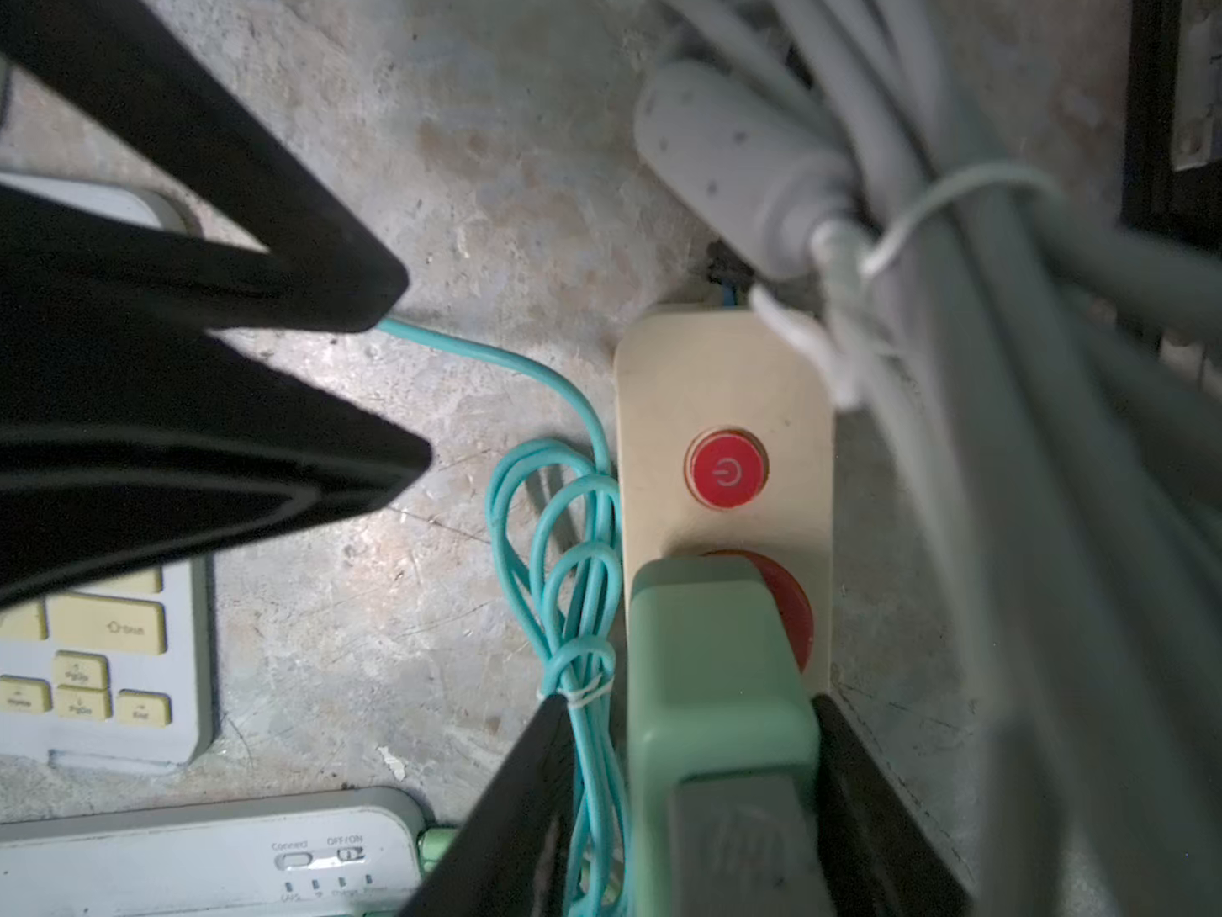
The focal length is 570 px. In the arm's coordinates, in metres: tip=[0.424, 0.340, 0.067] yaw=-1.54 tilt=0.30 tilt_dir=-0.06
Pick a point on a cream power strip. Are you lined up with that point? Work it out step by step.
Cream power strip: pixel (722, 380)
Spot straight below the gripper: (674, 729)
Gap right in the picture ≈ 0.010 m
Gap up in the picture ≈ 0.051 m
Picture right, in the arm's axes = (cos(yaw), sin(yaw)) = (cos(-1.54), sin(-1.54)) = (0.031, -1.000)
Picture up, in the arm's axes = (-sin(yaw), cos(yaw)) = (1.000, 0.031)
Move = gap right · picture right + gap up · picture up = 0.010 · (0.031, -1.000) + 0.051 · (1.000, 0.031) = (0.051, -0.008) m
Goal = tip + move = (0.424, 0.340) + (0.051, -0.008) = (0.475, 0.332) m
Length of the move = √(0.051² + (-0.008)²) = 0.052 m
Lined up (within 0.02 m)? 0.052 ≥ 0.02, so no
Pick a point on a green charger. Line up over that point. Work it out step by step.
Green charger: pixel (713, 658)
Spot straight below the gripper: (674, 729)
Gap right in the picture ≈ 0.006 m
Gap up in the picture ≈ 0.017 m
Picture right, in the arm's axes = (cos(yaw), sin(yaw)) = (cos(-1.54), sin(-1.54)) = (0.031, -1.000)
Picture up, in the arm's axes = (-sin(yaw), cos(yaw)) = (1.000, 0.031)
Move = gap right · picture right + gap up · picture up = 0.006 · (0.031, -1.000) + 0.017 · (1.000, 0.031) = (0.017, -0.005) m
Goal = tip + move = (0.424, 0.340) + (0.017, -0.005) = (0.441, 0.335) m
Length of the move = √(0.017² + (-0.005)²) = 0.018 m
Lined up to begin with (within 0.02 m)? 0.018 < 0.02, so yes
